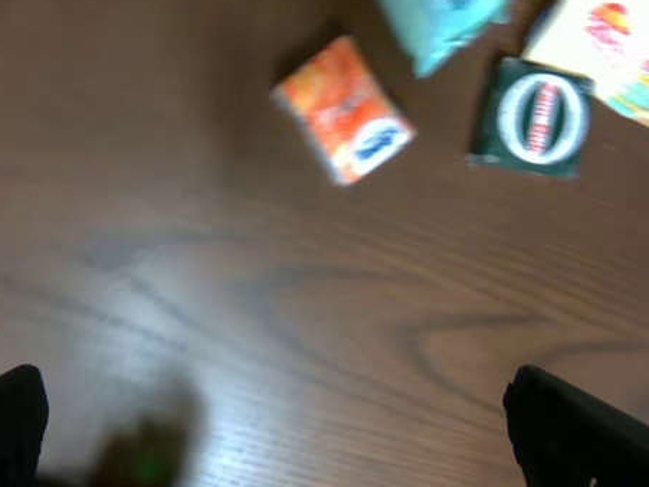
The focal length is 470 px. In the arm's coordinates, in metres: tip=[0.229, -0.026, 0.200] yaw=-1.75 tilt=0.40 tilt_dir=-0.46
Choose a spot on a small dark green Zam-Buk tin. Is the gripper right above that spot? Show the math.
Small dark green Zam-Buk tin: at (536, 117)
Going straight down, the gripper lands at: (233, 256)
Error right in the image ≈ 0.186 m
Error up in the image ≈ 0.091 m
Image right, in the arm's axes = (cos(yaw), sin(yaw)) = (cos(-1.75), sin(-1.75)) = (-0.178, -0.984)
Image up, in the arm's axes = (-sin(yaw), cos(yaw)) = (0.984, -0.178)
Move = error right × image right + error up × image up = 0.186 × (-0.178, -0.984) + 0.091 × (0.984, -0.178) = (0.056, -0.199) m
Target = tip + move = (0.229, -0.026) + (0.056, -0.199) = (0.285, -0.225) m
Distance to move = √(0.056² + (-0.199)²) = 0.207 m
Lined up (within 0.02 m)? 0.207 ≥ 0.02, so no
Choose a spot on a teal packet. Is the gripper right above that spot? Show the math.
Teal packet: at (443, 3)
Going straight down, the gripper lands at: (233, 256)
Error right in the image ≈ 0.120 m
Error up in the image ≈ 0.153 m
Image right, in the arm's axes = (cos(yaw), sin(yaw)) = (cos(-1.75), sin(-1.75)) = (-0.178, -0.984)
Image up, in the arm's axes = (-sin(yaw), cos(yaw)) = (0.984, -0.178)
Move = error right × image right + error up × image up = 0.120 × (-0.178, -0.984) + 0.153 × (0.984, -0.178) = (0.129, -0.145) m
Target = tip + move = (0.229, -0.026) + (0.129, -0.145) = (0.358, -0.171) m
Distance to move = √(0.129² + (-0.145)²) = 0.194 m
Lined up (within 0.02 m)? 0.194 ≥ 0.02, so no
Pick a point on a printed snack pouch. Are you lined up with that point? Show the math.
Printed snack pouch: at (331, 95)
Going straight down, the gripper lands at: (233, 256)
Error right in the image ≈ 0.055 m
Error up in the image ≈ 0.097 m
Image right, in the arm's axes = (cos(yaw), sin(yaw)) = (cos(-1.75), sin(-1.75)) = (-0.178, -0.984)
Image up, in the arm's axes = (-sin(yaw), cos(yaw)) = (0.984, -0.178)
Move = error right × image right + error up × image up = 0.055 × (-0.178, -0.984) + 0.097 × (0.984, -0.178) = (0.086, -0.071) m
Target = tip + move = (0.229, -0.026) + (0.086, -0.071) = (0.315, -0.097) m
Distance to move = √(0.086² + (-0.071)²) = 0.112 m
Lined up (within 0.02 m)? 0.112 ≥ 0.02, so no
